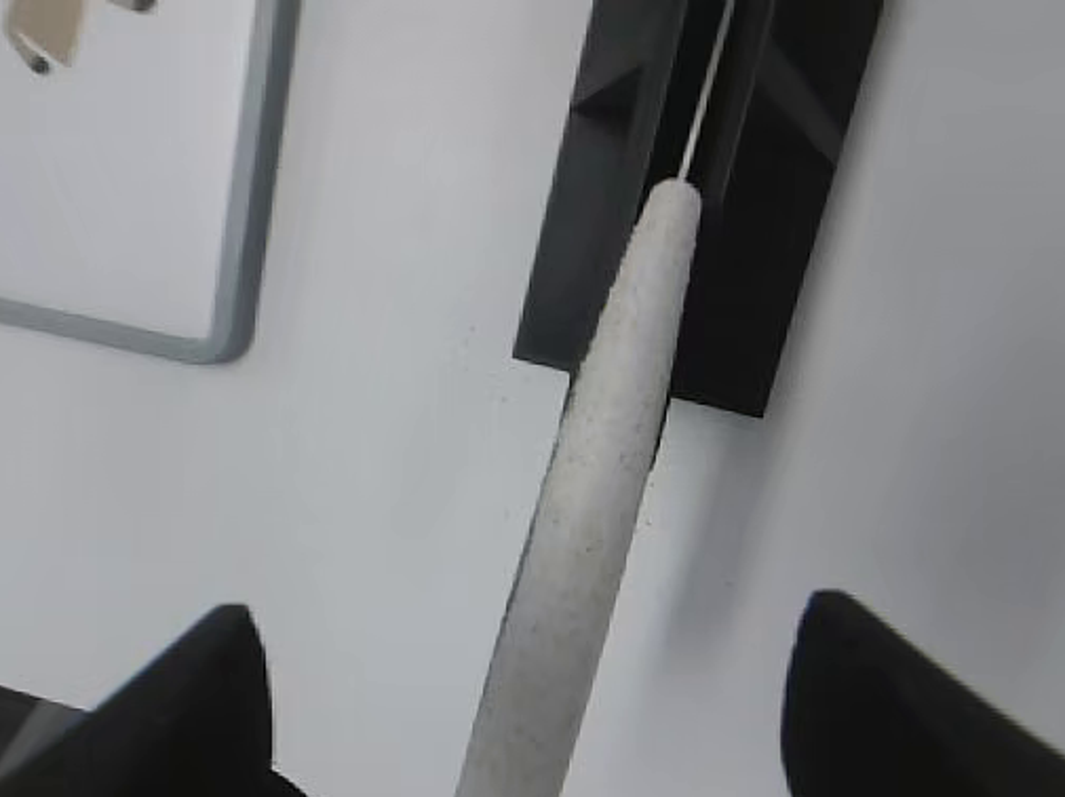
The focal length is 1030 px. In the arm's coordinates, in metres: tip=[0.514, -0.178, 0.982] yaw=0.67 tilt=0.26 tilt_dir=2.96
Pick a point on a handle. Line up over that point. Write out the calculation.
Handle: at (576, 530)
Spot straight below the gripper: (583, 538)
Error right in the picture ≈ -0.002 m
Error up in the picture ≈ 0.001 m
Picture right, in the arm's axes = (cos(yaw), sin(yaw)) = (cos(0.67), sin(0.67)) = (0.784, 0.621)
Picture up, in the arm's axes = (-sin(yaw), cos(yaw)) = (-0.621, 0.784)
Move = error right × picture right + error up × picture up = -0.002 × (0.784, 0.621) + 0.001 × (-0.621, 0.784) = (-0.002, 0.000) m
New position = tip + move = (0.514, -0.178) + (-0.002, 0.000) = (0.512, -0.178) m
Distance to move = √((-0.002)² + 0.000²) = 0.002 m
Already lined up (within 0.02 m)? 0.002 < 0.02, so yes
